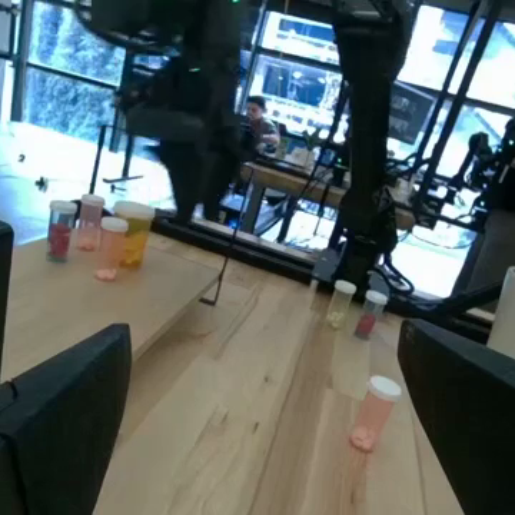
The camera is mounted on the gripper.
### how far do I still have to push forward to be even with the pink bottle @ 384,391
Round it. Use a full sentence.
For the fingertips to be even with the pink bottle @ 384,391, the arm must advance 0.23 m.

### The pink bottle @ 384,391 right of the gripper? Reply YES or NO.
YES.

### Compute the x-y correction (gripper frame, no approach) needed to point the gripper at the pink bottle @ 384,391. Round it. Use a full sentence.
The alignment correction needed for the pink bottle @ 384,391 in the gripper frame is 0.12 m right and 0.17 m down.

